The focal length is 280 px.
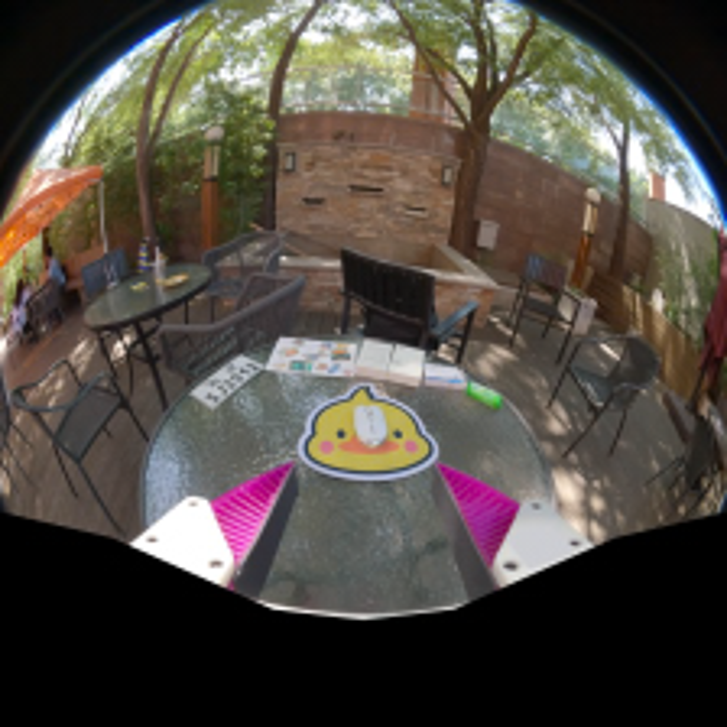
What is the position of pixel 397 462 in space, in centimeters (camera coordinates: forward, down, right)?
(46.3, 17.1, 5.7)

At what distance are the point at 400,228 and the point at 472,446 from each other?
12.937 feet

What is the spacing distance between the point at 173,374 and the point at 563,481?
2538 millimetres

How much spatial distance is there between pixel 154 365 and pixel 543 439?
2243 millimetres

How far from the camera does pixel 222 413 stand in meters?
0.507

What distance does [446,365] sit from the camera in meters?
0.705

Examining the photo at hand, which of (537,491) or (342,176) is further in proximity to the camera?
(342,176)

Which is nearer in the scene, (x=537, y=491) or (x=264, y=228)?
(x=537, y=491)

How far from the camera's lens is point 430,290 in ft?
3.322

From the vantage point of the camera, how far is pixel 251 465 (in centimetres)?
42.3

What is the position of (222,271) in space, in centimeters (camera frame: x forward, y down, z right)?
(223.9, -82.5, -127.6)

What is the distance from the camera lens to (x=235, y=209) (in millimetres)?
3012

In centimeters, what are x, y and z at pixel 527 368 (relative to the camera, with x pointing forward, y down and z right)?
(212.7, 4.9, 138.6)

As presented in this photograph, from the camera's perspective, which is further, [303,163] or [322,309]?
[303,163]

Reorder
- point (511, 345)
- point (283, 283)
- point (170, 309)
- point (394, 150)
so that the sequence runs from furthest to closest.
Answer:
1. point (394, 150)
2. point (511, 345)
3. point (283, 283)
4. point (170, 309)

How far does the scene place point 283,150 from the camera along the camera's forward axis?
10.024 ft

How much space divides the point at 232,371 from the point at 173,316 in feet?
8.003

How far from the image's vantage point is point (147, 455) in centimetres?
38.0

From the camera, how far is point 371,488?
0.417 metres

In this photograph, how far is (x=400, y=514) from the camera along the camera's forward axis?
15.02 inches

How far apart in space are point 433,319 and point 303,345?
2.147 feet

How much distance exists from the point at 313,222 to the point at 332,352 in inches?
145.45

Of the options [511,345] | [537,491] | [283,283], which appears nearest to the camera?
[537,491]
